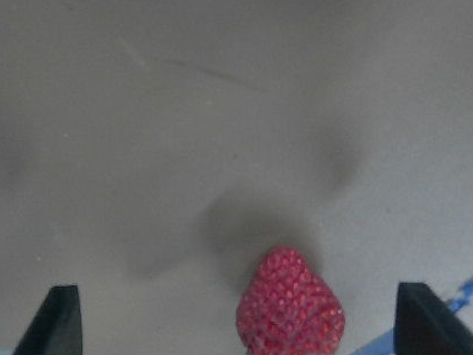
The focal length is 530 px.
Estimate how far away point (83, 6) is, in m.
0.129
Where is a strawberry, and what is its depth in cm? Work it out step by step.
Position in the image: (291, 321)
Opposite edges: (246, 292), (338, 342)
Size in the image = sqrt((338 - 246)^2 + (342 - 292)^2) = 105 px
Physical size ≈ 3.0 cm
Distance from the camera = focal length * physical size / size in the image = 530 * 3.0 / 105 = 15.1 cm
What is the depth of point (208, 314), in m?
0.181
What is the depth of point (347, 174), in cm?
15.1
